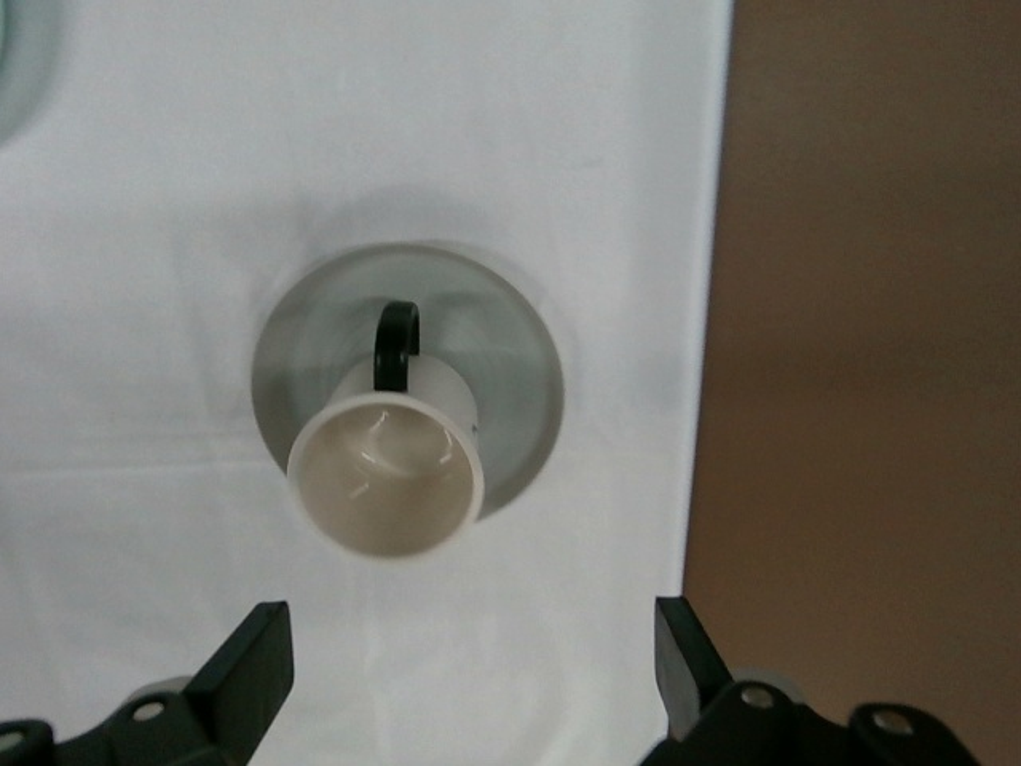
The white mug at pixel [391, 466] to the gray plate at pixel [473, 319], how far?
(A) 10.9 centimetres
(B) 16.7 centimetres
(A) 10.9 centimetres
